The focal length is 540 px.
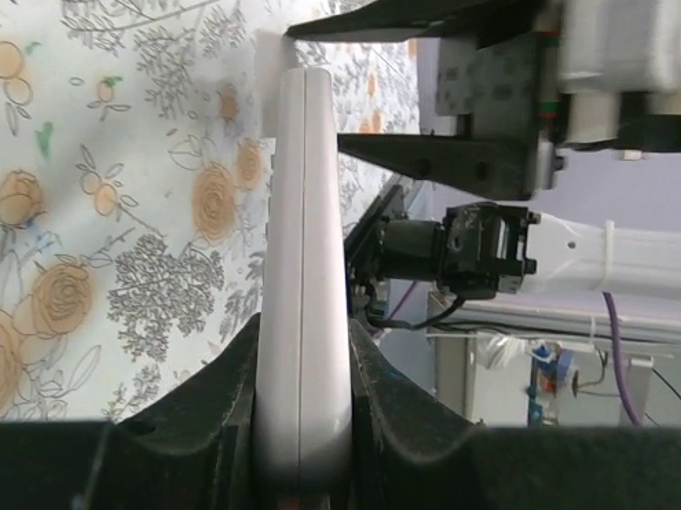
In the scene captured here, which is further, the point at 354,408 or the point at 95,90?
the point at 95,90

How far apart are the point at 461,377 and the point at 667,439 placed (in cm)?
97.2

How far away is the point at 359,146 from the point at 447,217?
0.30m

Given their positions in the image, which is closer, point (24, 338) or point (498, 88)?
point (24, 338)

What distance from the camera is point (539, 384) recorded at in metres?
3.40

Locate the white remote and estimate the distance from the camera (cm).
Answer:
(299, 202), 12.0 cm

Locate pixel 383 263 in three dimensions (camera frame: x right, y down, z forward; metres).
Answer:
(0.042, 0.009, 0.547)

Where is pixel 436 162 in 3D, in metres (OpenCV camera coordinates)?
(0.040, -0.039, 0.231)

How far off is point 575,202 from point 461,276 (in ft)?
1.17

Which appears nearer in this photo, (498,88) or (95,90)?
(95,90)

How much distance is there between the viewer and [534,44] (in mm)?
200

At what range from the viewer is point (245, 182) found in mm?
309

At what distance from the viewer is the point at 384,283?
0.59 metres

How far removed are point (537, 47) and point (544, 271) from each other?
12.26 inches

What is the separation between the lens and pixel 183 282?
261 mm

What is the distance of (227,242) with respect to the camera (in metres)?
0.30

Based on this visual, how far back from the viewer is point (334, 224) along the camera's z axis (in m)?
0.12

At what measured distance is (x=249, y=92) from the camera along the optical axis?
30.8 cm
